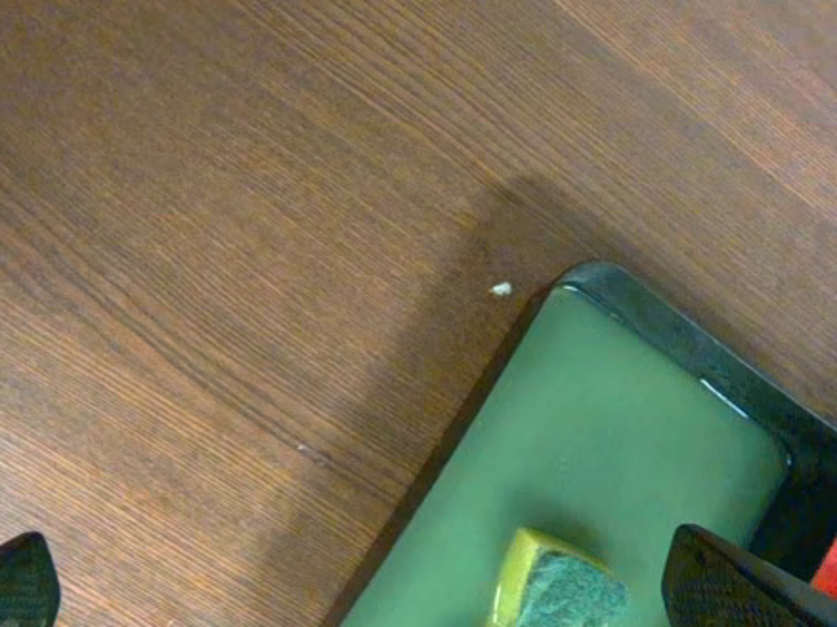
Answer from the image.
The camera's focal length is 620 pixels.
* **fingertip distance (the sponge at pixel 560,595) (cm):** 23.0
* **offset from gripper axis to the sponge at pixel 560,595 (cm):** right: 9.2, down: 15.9
